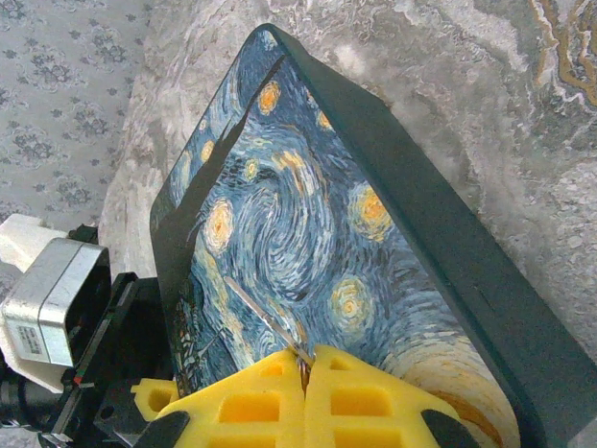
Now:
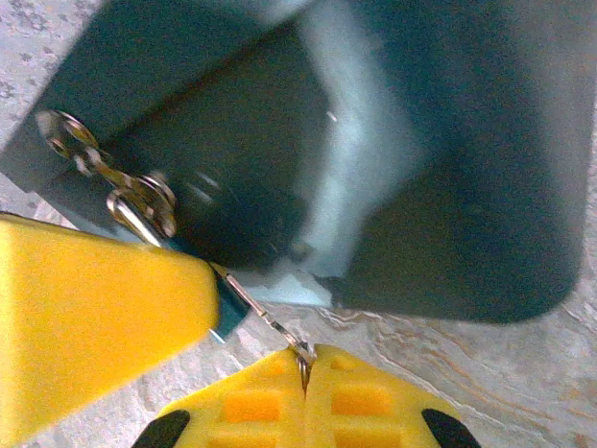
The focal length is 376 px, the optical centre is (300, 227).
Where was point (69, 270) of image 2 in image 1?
out of view
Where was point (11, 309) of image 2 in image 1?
out of view
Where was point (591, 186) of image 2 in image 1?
out of view
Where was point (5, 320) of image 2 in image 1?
out of view
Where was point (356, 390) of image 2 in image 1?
moved
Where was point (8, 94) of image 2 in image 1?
[65, 77]
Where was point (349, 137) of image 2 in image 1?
out of view
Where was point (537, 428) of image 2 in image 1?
out of view
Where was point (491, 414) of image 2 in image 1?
out of view
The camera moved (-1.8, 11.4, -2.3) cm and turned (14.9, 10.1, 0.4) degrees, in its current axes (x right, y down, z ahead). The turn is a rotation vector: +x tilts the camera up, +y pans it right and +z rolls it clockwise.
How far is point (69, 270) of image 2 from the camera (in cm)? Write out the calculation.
Match in image 1: out of view, so can't triangulate
Depth by eye ≈ 6.2 cm
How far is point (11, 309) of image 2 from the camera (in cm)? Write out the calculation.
Match in image 1: out of view, so can't triangulate
Depth by eye ≈ 5.6 cm
